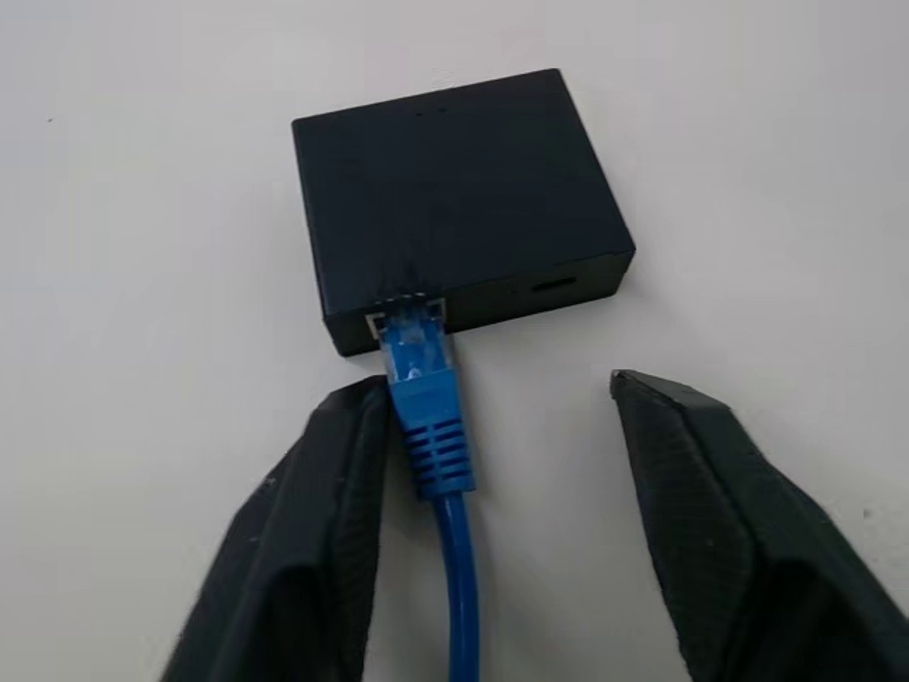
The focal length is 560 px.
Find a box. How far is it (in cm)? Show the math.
Position in the image: (465, 198)
Edge pixels: (311, 239), (605, 180)
Apparent size = √((605 − 311)² + (239 − 180)²) = 300 px
Physical size ≈ 5.4 cm
Distance from the camera = focal length × physical size ÷ apparent size = 560 × 5.4 ÷ 300 = 10.1 cm
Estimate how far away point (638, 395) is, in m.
0.093
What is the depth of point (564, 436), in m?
0.103
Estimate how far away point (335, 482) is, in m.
0.067
